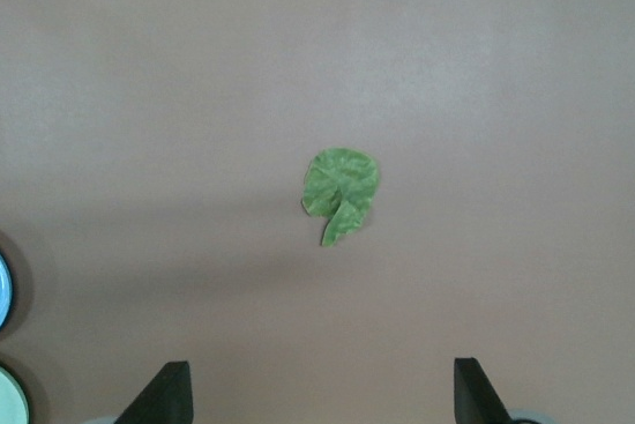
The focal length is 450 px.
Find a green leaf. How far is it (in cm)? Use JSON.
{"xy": [342, 178], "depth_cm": 63.4}
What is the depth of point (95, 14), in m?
0.594
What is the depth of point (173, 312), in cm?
66.5
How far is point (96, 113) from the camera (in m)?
0.616
